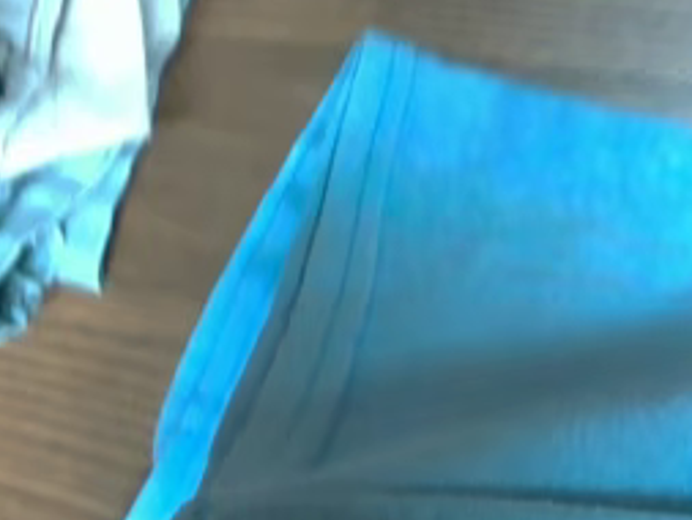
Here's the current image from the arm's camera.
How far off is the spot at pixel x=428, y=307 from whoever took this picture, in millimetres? Looks like 285mm.
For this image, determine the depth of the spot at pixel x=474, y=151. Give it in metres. That's 0.283m.
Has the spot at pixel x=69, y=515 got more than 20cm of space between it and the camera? yes
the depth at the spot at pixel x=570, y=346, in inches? The spot at pixel x=570, y=346 sits about 11.0in away.
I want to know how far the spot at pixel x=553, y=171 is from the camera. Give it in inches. Close to 11.1in.
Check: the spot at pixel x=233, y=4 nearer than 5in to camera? no
